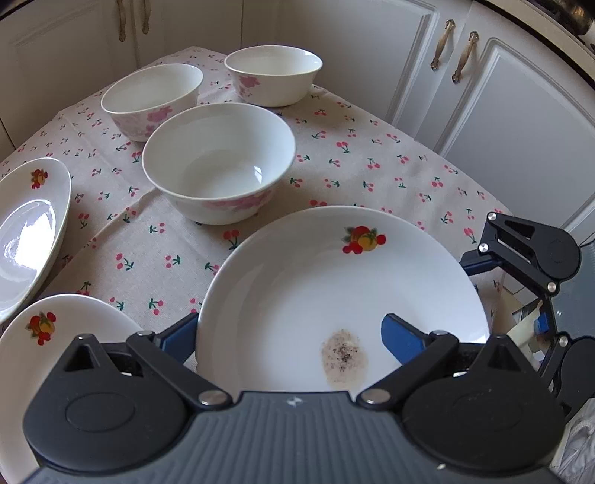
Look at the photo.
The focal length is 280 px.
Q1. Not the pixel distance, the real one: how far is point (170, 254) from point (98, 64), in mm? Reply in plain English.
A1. Point (170, 254) and point (98, 64) sit about 622mm from each other.

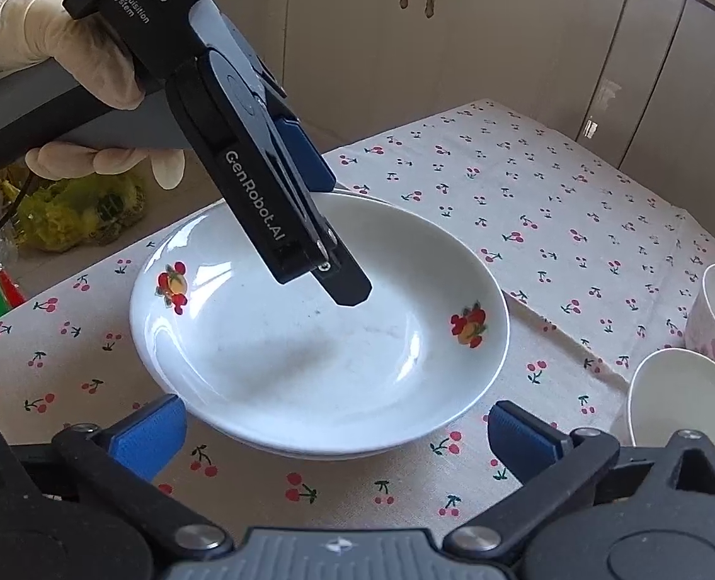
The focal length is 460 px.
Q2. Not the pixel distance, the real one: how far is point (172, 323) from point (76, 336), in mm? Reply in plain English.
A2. Point (172, 323) and point (76, 336) sit about 95mm from each other.

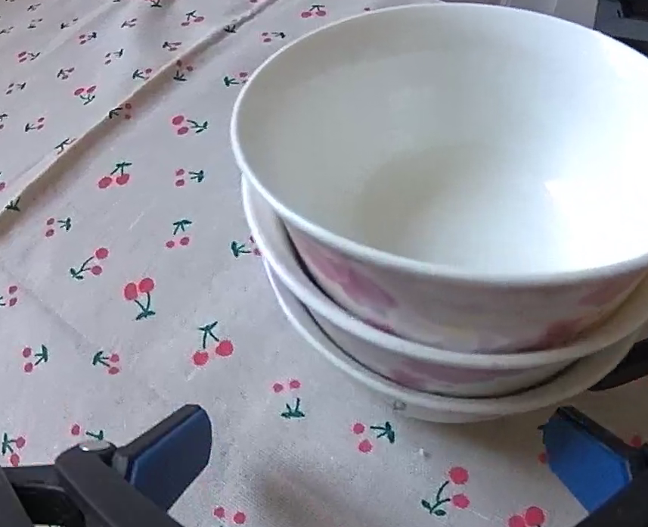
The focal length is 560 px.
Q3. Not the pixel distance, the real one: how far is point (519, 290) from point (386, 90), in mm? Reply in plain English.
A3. Point (519, 290) and point (386, 90) sit about 97mm from each other.

